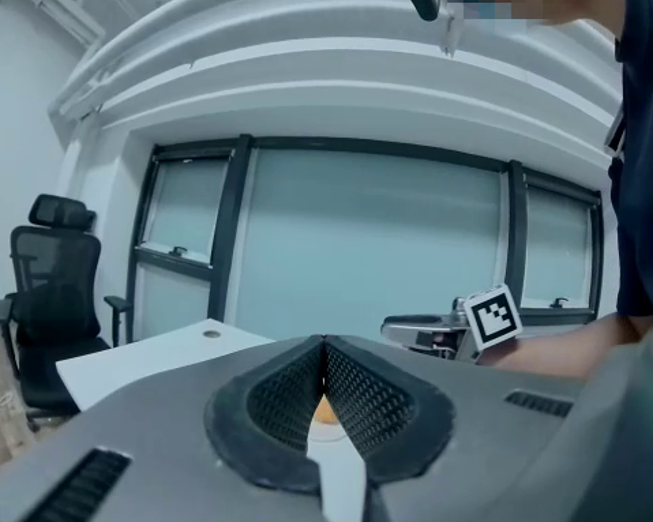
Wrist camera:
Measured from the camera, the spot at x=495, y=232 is 1021 mm away.
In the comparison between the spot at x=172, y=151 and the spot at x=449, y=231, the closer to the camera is the spot at x=449, y=231.
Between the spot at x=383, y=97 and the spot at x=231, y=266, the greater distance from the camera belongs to the spot at x=231, y=266.
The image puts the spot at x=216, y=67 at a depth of 752 mm.
